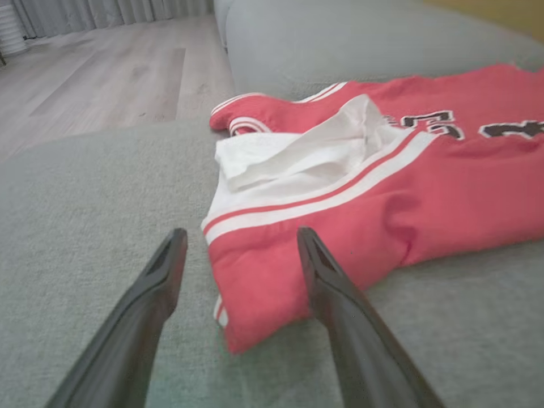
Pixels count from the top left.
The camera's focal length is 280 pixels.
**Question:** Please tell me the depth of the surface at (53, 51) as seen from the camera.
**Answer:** Around 83.2 in.

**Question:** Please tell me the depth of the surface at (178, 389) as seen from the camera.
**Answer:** Around 3.7 in.

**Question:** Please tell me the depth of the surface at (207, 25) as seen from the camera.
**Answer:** Around 95.5 in.

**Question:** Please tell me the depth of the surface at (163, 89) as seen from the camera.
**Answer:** Around 52.7 in.

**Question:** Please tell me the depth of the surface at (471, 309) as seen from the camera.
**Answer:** Around 4.6 in.

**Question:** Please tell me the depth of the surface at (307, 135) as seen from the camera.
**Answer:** Around 6.7 in.

